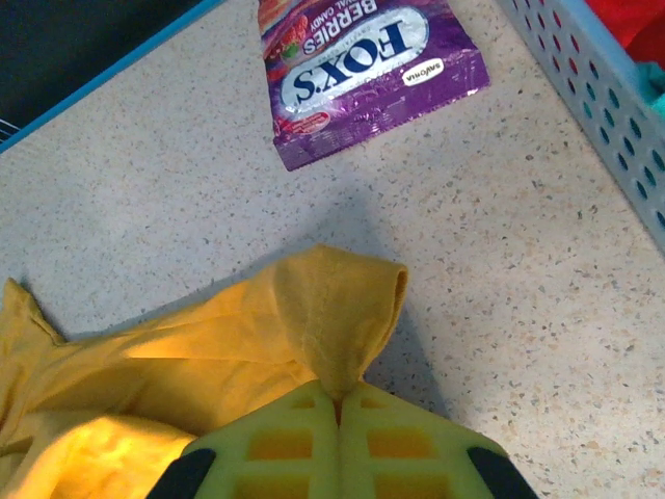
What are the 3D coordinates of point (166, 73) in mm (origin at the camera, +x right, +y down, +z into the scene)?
(-154, -166, 373)

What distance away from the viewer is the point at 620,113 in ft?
0.493

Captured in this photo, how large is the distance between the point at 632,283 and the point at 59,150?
19.97 inches

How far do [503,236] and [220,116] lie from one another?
0.236m

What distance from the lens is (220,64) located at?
34.0cm

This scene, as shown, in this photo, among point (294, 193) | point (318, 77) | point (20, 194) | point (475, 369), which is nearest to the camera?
point (475, 369)

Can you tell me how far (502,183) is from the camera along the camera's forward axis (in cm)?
21.6

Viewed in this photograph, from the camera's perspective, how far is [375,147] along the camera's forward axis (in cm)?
25.6

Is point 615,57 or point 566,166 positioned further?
point 566,166

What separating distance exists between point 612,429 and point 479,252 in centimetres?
9.7

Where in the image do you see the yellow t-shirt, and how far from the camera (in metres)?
(208, 353), 0.267 metres

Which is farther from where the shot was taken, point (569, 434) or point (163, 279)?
point (163, 279)

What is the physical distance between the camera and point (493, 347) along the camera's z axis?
200 millimetres

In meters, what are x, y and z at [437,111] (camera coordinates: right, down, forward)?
(0.062, -0.085, 0.242)

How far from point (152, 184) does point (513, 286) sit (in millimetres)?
294

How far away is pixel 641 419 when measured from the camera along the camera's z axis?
16.9 cm

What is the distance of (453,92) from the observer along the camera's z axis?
0.770 feet

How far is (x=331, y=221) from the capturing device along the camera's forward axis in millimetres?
258
